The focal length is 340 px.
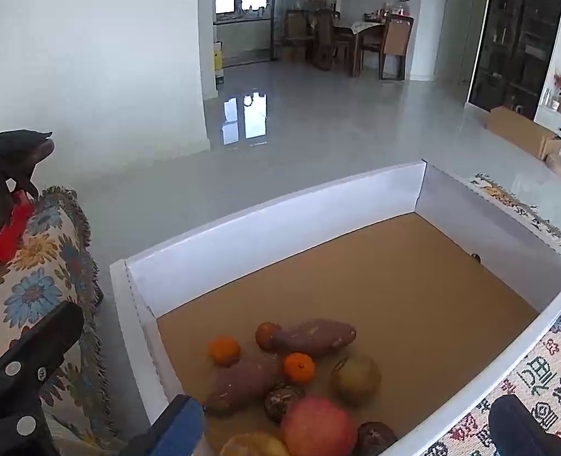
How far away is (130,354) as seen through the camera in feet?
0.826

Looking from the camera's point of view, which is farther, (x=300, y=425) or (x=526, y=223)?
(x=526, y=223)

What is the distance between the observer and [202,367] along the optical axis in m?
0.345

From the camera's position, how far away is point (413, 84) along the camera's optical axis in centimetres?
376.3

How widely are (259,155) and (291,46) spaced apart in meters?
3.781

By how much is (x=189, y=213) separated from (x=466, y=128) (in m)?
2.353

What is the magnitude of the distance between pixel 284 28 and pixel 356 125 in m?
3.486

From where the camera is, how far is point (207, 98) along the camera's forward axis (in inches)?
129.32

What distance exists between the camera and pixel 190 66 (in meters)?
1.764

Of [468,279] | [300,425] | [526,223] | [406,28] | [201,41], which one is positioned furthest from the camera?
[406,28]

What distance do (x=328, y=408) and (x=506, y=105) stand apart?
3.427 m

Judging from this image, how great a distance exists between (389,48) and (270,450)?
4432 millimetres

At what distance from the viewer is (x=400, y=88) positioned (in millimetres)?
3508

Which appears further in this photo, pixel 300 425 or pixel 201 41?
pixel 201 41

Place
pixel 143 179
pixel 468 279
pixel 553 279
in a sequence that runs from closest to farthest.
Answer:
pixel 553 279 → pixel 468 279 → pixel 143 179

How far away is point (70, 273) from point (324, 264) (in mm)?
688

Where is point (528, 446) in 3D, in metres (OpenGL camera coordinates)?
(0.066, -0.057, -0.059)

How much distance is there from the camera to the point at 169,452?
80 mm

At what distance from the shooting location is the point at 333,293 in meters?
0.420

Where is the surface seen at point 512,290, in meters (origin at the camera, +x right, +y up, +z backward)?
(0.334, -0.078, -0.401)

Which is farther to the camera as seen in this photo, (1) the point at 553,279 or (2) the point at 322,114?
(2) the point at 322,114

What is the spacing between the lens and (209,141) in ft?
6.893

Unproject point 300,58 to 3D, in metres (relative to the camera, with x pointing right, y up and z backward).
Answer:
(0.199, 2.718, -4.910)
